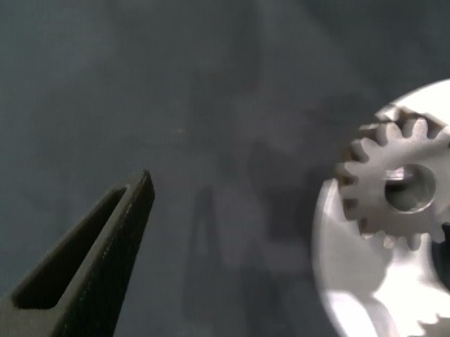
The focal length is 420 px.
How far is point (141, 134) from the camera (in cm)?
19.0
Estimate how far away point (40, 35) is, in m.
0.193
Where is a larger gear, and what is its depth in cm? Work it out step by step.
Pixel: (406, 171)
Endpoints: (381, 232), (439, 123)
Apparent size = sqrt((439 - 381)^2 + (232 - 123)^2) = 123 px
Actual size: about 3.6 cm
Distance from the camera = focal length * actual size / apparent size = 420 * 3.6 / 123 = 12.3 cm
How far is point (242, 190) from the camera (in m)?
0.186
